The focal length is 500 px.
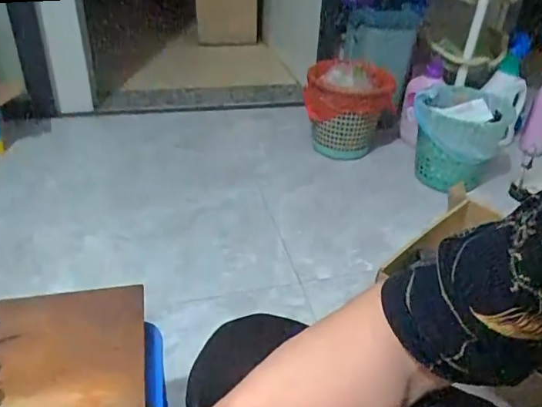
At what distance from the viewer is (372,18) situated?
121.0 cm

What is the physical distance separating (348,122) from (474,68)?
43.8cm

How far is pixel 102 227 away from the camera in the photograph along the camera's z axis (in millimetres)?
1212

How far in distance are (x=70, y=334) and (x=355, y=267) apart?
2.211 feet

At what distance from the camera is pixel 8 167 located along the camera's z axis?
123.7 cm

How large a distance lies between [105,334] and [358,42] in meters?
1.023

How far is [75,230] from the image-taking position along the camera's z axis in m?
1.206

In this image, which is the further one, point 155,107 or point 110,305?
point 155,107

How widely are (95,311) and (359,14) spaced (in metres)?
0.919

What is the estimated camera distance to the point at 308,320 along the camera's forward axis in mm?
999

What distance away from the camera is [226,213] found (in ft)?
4.348

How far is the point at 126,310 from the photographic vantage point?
57.1 centimetres

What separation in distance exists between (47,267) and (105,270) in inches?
5.05

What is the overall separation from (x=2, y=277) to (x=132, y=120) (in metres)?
0.664

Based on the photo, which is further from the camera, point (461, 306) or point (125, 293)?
point (125, 293)

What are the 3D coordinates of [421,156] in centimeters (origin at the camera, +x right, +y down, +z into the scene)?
(38.5, -11.9, 125.6)

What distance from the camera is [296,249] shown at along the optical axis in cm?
107.9

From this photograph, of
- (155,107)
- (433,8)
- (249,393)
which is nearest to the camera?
(249,393)

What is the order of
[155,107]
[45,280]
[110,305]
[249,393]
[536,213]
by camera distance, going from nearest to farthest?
1. [536,213]
2. [249,393]
3. [110,305]
4. [45,280]
5. [155,107]

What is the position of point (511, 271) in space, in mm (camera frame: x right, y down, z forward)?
(132, 37, 266)

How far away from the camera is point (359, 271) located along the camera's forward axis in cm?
108.1

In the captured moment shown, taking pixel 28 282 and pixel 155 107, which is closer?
pixel 28 282

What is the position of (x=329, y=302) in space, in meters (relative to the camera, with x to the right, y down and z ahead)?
(0.121, 0.203, 1.017)
